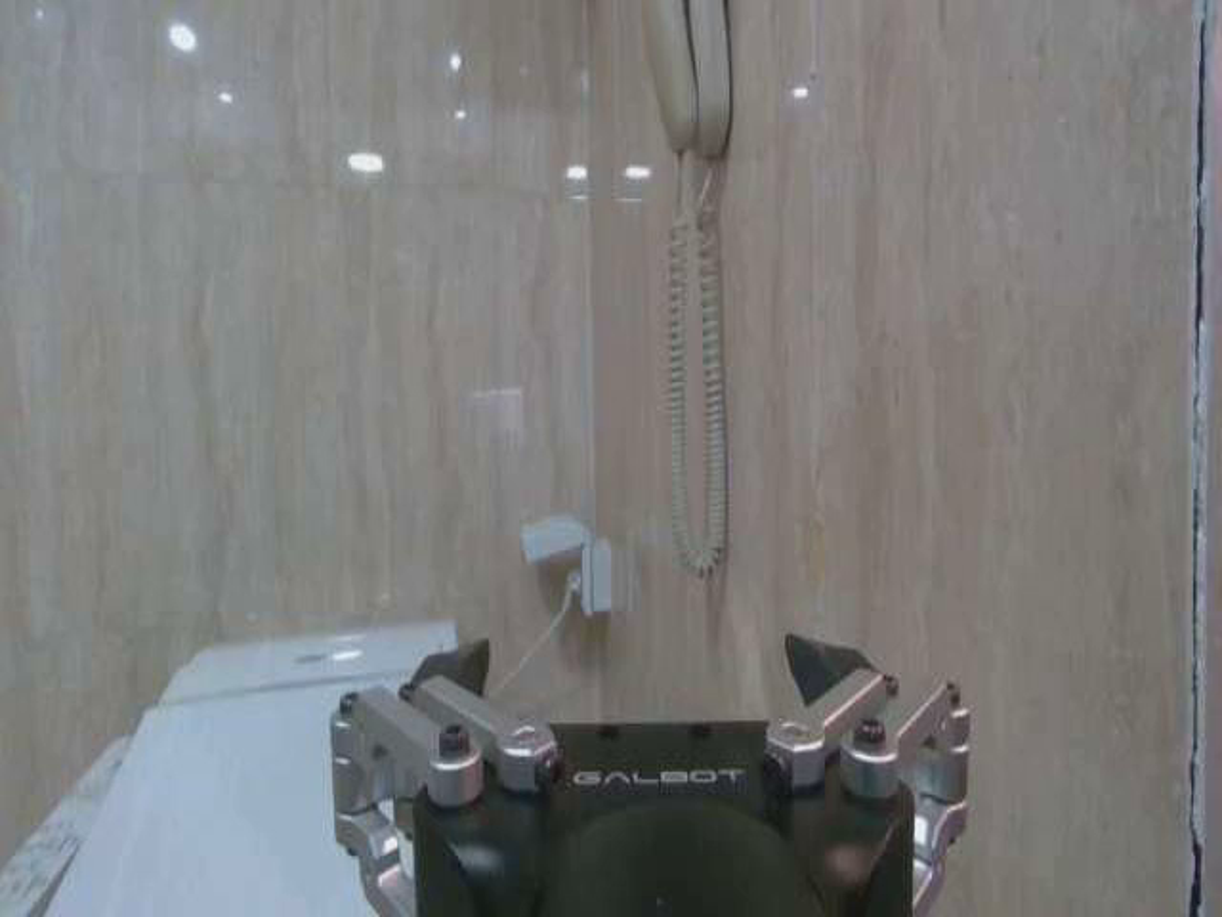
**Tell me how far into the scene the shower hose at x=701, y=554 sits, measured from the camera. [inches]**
21.0in

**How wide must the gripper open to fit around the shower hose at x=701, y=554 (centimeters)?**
4.8cm

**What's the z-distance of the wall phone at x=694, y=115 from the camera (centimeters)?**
52.2cm

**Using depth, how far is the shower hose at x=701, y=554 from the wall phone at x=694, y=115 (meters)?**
0.279m

